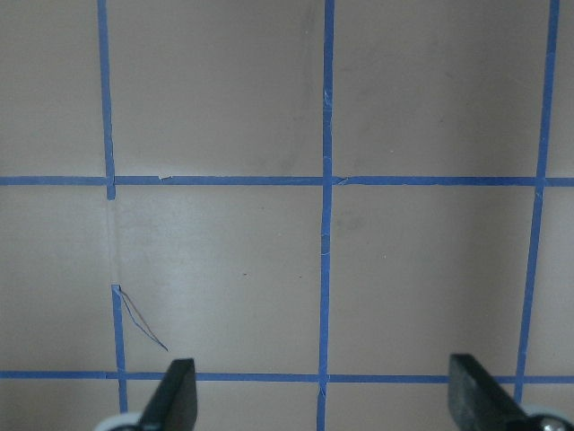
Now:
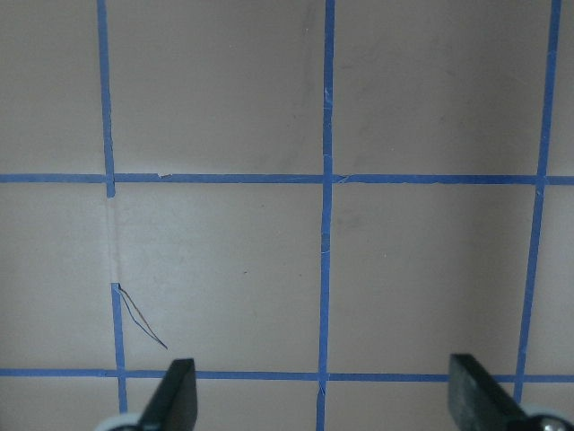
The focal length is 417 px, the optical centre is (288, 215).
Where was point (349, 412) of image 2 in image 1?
[349, 414]
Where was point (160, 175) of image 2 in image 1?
[160, 178]
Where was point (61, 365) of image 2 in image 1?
[62, 366]
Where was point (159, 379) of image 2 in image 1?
[159, 380]
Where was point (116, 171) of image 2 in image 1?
[116, 173]
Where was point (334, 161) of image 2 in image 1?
[334, 163]
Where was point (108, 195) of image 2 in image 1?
[109, 197]
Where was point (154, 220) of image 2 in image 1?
[155, 222]
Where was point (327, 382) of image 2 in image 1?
[328, 384]
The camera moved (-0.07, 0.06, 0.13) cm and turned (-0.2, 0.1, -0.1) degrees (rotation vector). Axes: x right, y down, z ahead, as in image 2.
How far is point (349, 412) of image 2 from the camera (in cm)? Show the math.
Same point in image 1: (349, 414)
Lens distortion: small
Corrected for the turn = (349, 414) rotated by (0.2, -0.1, 0.1) degrees = (348, 412)
Shift in x = 348 - 349 = -1 px, too small to triangulate
Estimated depth: about 51.3 cm
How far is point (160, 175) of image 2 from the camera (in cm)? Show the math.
Same point in image 1: (160, 178)
Lens distortion: small
Corrected for the turn = (160, 178) rotated by (0.2, -0.1, 0.1) degrees = (159, 176)
Shift in x = 159 - 160 = -1 px, too small to triangulate
Estimated depth: about 47.0 cm
